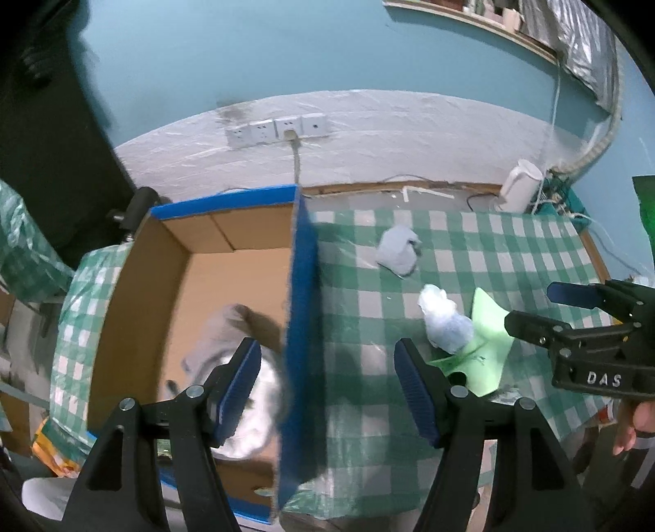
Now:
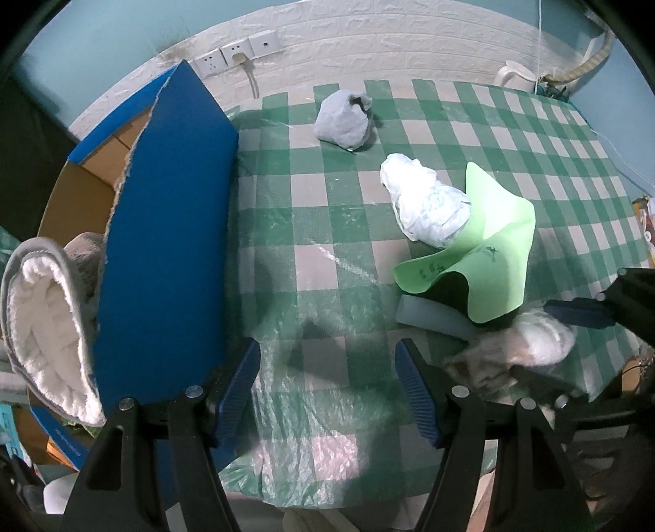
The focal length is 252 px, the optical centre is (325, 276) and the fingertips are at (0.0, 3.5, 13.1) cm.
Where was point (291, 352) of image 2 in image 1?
[355, 413]
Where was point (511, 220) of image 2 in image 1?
[499, 330]
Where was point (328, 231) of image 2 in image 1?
[383, 336]
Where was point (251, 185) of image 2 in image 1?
[331, 295]
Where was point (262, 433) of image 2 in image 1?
[329, 465]
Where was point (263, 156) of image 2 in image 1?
[338, 270]
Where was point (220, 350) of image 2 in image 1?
[306, 408]
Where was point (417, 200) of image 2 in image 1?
[442, 324]
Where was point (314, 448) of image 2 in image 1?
[363, 474]
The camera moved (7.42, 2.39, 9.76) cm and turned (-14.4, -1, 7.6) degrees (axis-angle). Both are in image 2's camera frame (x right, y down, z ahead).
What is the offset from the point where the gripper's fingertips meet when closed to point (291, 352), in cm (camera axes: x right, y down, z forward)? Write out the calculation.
Same point in image 1: (355, 413)
Lens distortion: too large to triangulate
Estimated depth ≈ 16.6 cm
Right of the camera ≈ -2.3 cm
Down from the camera ≈ 5.3 cm
Offset = (right, down, depth) - fingertips = (-2.3, 5.3, 16.6) - (0.0, 3.5, 13.1) = (-2.3, 1.8, 3.5) cm
Would the fingertips close on that exact spot? no
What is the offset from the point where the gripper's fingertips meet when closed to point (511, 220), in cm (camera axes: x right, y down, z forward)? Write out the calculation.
Same point in image 1: (499, 330)
Lens distortion: too large to triangulate
Estimated depth ≈ 19.0 cm
Right of the camera ≈ 17.8 cm
Down from the camera ≈ -5.3 cm
Offset = (right, down, depth) - fingertips = (17.8, -5.3, 19.0) - (0.0, 3.5, 13.1) = (17.8, -8.8, 5.9) cm
Would the fingertips close on that exact spot? no
